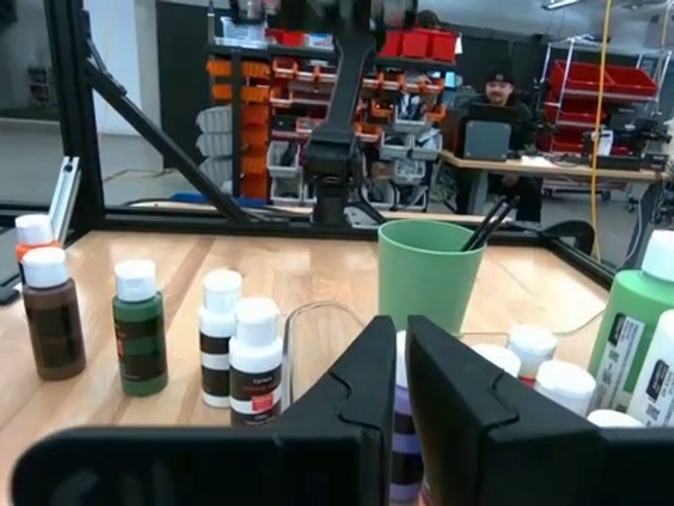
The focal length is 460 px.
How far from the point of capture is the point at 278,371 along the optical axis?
0.292 metres

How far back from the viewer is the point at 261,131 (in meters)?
2.391

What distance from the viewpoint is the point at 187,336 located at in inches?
16.79

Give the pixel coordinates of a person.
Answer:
[499, 99]

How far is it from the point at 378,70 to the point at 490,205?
0.976m

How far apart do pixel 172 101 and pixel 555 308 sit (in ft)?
11.828

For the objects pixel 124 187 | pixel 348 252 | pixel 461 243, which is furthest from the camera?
pixel 124 187

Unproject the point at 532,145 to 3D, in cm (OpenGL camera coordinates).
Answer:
(104.8, 57.4, -240.2)

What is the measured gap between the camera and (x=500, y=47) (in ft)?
13.326

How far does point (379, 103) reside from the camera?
2.150 metres

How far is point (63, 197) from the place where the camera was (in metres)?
0.612

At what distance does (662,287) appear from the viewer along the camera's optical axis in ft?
0.789

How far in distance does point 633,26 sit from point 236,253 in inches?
201.08

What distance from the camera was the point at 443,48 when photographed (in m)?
2.074

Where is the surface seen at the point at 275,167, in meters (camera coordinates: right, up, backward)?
(-0.304, 0.425, -2.308)

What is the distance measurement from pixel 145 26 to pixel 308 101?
255.2 centimetres

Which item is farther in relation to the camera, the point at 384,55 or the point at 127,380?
the point at 384,55

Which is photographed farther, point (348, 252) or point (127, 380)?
point (348, 252)
